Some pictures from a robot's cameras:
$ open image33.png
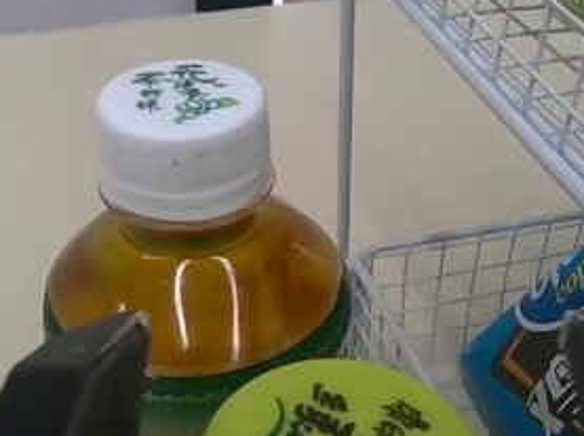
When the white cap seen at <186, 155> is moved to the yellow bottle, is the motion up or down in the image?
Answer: down
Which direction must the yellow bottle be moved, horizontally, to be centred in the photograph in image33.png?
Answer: right
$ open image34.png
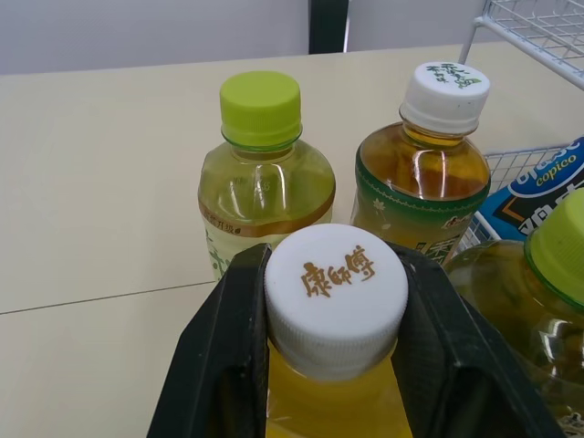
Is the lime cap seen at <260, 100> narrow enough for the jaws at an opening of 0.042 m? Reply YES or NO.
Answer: YES
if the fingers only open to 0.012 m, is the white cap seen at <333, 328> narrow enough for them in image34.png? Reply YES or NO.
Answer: NO
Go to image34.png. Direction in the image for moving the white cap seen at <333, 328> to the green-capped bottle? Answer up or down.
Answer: up
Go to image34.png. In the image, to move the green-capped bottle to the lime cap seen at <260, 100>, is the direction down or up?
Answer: up
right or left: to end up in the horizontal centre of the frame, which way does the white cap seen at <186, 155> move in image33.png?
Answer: right
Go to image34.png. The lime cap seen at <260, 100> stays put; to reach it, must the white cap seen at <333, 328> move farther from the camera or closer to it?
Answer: farther
